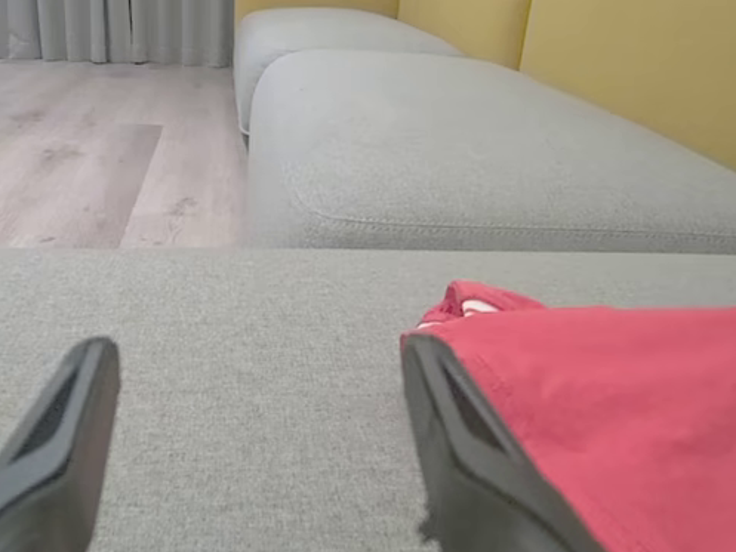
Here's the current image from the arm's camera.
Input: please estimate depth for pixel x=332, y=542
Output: 229 mm
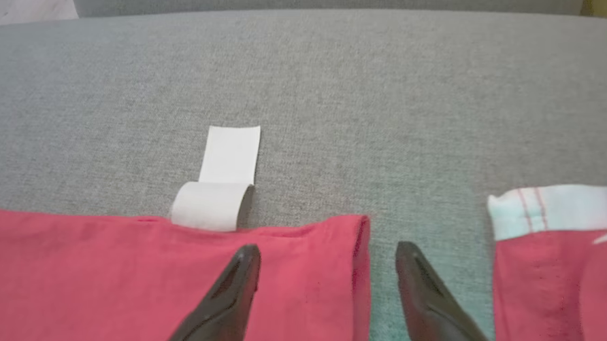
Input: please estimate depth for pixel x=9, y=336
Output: 120 mm
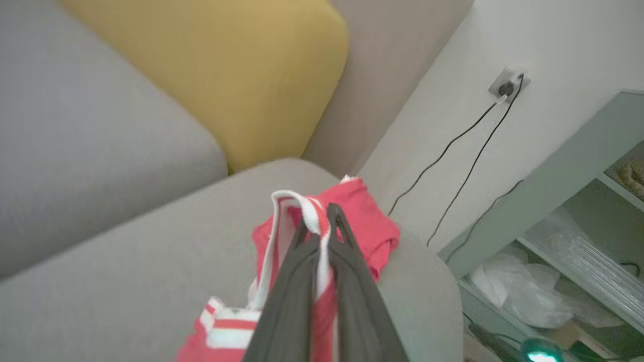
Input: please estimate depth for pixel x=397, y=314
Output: 354 mm
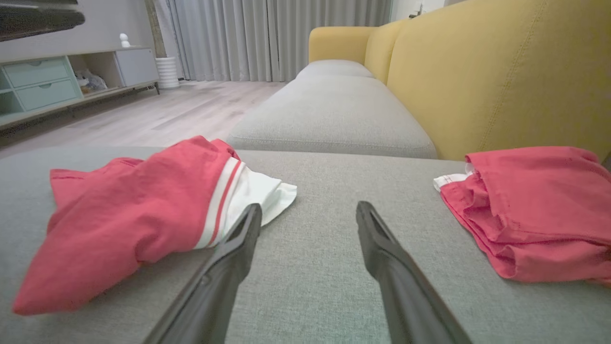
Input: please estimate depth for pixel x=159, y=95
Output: 2693 mm
